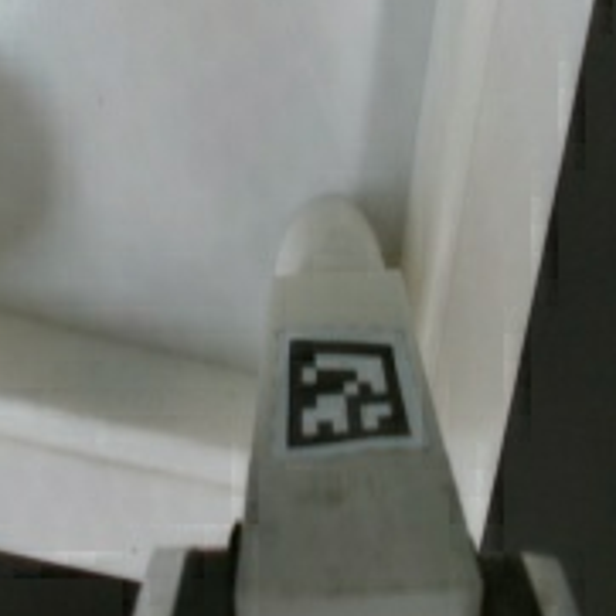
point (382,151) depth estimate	6.0 inches
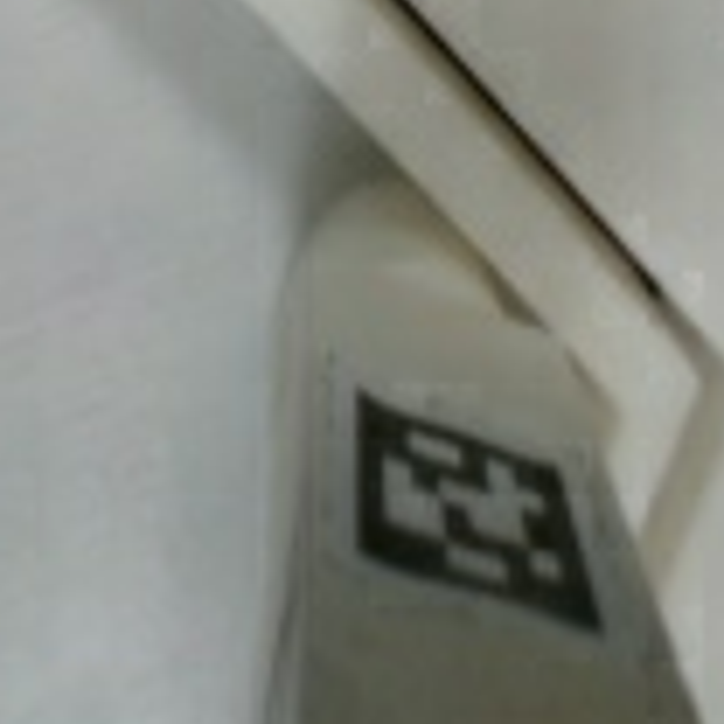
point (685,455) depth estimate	5.2 inches
